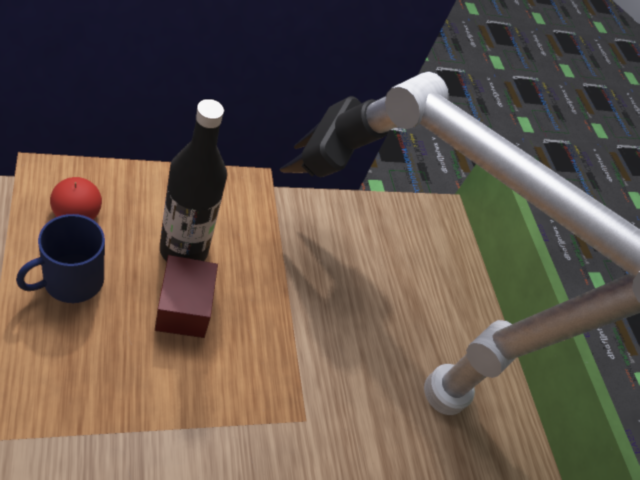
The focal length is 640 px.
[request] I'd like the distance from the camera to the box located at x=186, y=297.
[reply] 88 cm
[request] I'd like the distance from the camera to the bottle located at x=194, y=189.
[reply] 83 cm
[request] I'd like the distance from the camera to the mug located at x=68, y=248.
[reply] 92 cm
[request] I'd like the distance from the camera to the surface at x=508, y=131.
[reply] 240 cm
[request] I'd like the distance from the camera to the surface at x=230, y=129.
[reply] 149 cm
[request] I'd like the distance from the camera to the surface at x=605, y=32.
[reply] 304 cm
